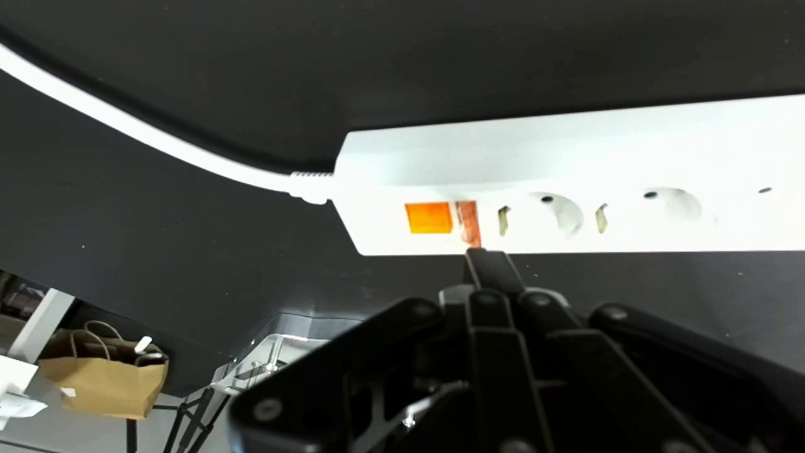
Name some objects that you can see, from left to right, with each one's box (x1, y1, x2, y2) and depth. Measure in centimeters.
white paper: [0, 393, 47, 418]; 93.3 cm
white paper: [0, 355, 38, 394]; 81.9 cm
brown paper bag: [38, 322, 168, 419]; 118.4 cm
white power strip: [333, 95, 805, 255]; 17.3 cm

